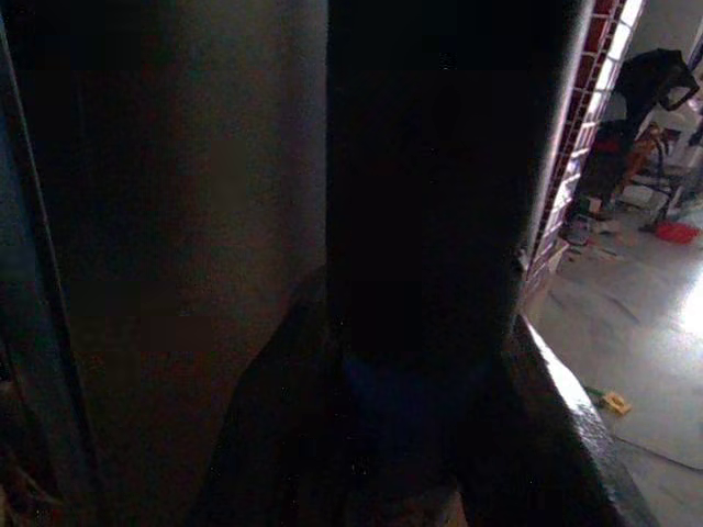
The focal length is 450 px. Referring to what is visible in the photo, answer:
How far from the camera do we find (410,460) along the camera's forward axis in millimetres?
68

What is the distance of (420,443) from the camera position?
0.219 feet

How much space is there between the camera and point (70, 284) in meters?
0.498

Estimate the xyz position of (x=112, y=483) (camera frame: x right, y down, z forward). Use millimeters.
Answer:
(-344, 325, 646)

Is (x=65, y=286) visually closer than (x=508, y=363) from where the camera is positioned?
No

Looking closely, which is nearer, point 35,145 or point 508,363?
point 508,363

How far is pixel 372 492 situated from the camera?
70 mm

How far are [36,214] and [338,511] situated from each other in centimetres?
50.8

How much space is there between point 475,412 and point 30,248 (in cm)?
55.2

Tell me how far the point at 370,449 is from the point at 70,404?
2.154 feet

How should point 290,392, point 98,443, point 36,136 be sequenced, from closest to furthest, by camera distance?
point 290,392 → point 36,136 → point 98,443

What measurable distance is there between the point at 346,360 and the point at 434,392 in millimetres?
13

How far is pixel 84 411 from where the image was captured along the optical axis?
1.903ft

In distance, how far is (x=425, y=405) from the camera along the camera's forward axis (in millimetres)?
65

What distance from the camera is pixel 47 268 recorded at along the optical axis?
485 mm

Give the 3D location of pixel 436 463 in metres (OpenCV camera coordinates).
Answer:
(0.013, 0.032, 0.069)

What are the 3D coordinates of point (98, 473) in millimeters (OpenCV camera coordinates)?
(-354, 302, 629)

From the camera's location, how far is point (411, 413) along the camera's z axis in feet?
0.213

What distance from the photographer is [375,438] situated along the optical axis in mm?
65

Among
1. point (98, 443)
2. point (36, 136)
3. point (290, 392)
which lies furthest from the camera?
point (98, 443)

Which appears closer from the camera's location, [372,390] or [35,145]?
[372,390]

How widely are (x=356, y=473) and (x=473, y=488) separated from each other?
1.8 centimetres
